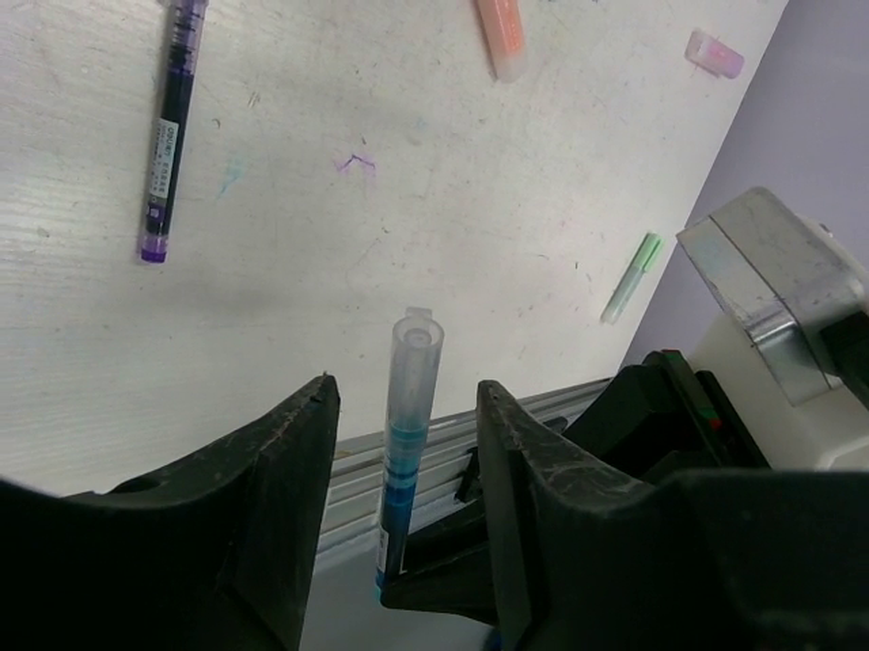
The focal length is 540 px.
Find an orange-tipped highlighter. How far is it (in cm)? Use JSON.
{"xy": [503, 23], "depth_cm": 29.7}
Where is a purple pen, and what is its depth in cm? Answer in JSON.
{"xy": [167, 186], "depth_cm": 21.2}
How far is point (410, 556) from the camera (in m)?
0.194
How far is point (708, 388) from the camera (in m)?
0.162
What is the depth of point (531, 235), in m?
0.445
